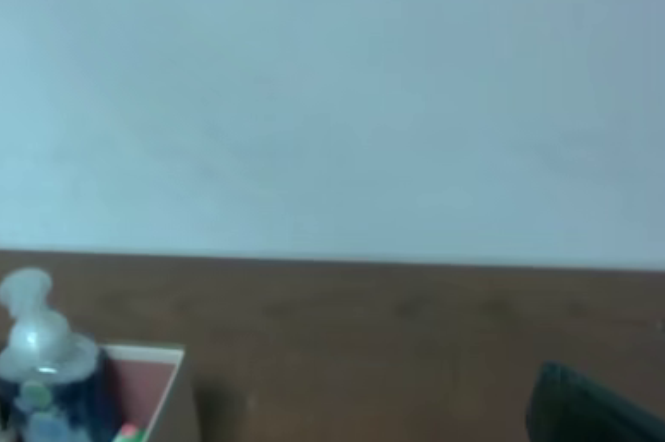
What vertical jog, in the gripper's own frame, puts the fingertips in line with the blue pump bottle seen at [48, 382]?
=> Down: 20.4 cm.
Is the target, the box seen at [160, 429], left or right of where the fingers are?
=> Left.
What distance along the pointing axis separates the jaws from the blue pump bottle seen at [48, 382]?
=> Roughly 22.4 cm.
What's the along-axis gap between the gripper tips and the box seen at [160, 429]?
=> Roughly 19.2 cm.
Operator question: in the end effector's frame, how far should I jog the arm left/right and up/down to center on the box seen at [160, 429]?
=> Left: 6.2 cm, down: 21.2 cm.
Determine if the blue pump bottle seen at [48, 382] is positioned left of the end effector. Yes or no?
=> Yes.
